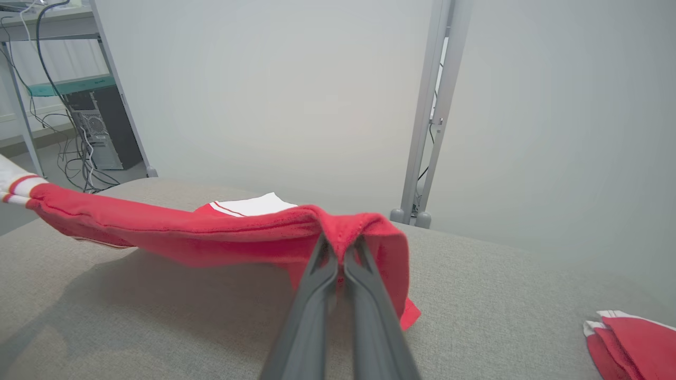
Operator: Which is at a greater distance from the camera, the spot at (x=144, y=135) or the spot at (x=418, y=198)?
Robot: spot at (x=144, y=135)
Operator: How far away does the spot at (x=488, y=98) sit from the point where this was shot? Answer in millimeters. Number only.
Robot: 555
Operator: What is the direct line distance between the spot at (x=356, y=113) and the spot at (x=488, y=98)? Answer in millimeters. Number only.
Robot: 298
Operator: Is the spot at (x=440, y=295) located more distant from the camera compared to the spot at (x=556, y=191)? True or false?
Robot: False.
Operator: Determine the distance from the spot at (x=144, y=135) to the spot at (x=418, y=198). Answer in millimeters. Number only.
Robot: 975
Operator: So how far away from us is the spot at (x=356, y=113) in this picture? Answer in millimeters. Number only.
Robot: 663
